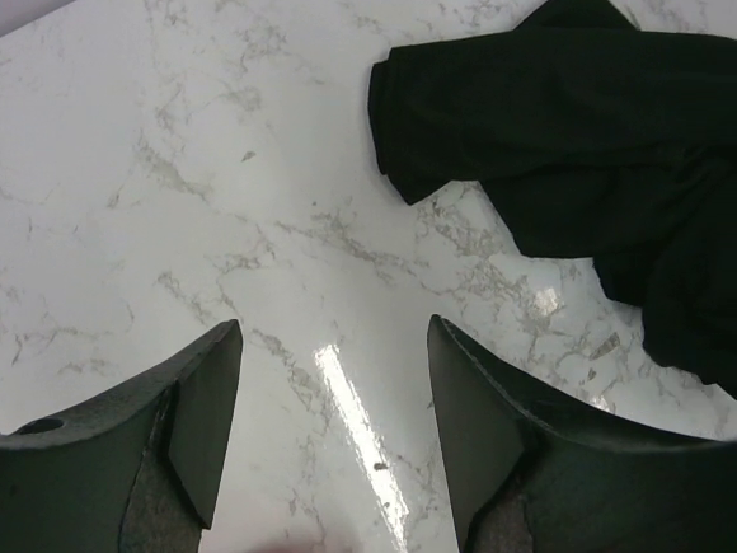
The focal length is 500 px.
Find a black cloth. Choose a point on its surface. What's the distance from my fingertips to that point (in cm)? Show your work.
Where the fingertips would meet: at (331, 332), depth ≈ 14.9 cm
Black cloth: at (591, 122), depth ≈ 32.6 cm
Ahead = object depth - fingertip depth = 32.6 - 14.9 = 17.7 cm
Right of the fingertips ≈ 16.9 cm
Down from the fingertips ≈ -11.6 cm
Straight-line distance = sqrt(ahead^2 + right^2 + down^2) = sqrt(17.7^2 + 16.9^2 + (-11.6)^2) = 27.1 cm
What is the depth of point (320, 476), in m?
0.369
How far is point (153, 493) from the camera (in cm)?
8.1
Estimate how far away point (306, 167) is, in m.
0.372
